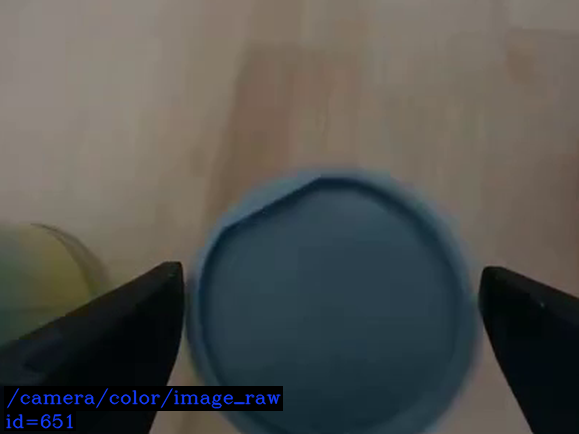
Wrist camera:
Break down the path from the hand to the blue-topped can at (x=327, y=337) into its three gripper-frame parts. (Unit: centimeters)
0.4 centimetres to the left, 0.8 centimetres down and 0.6 centimetres back in the gripper frame.
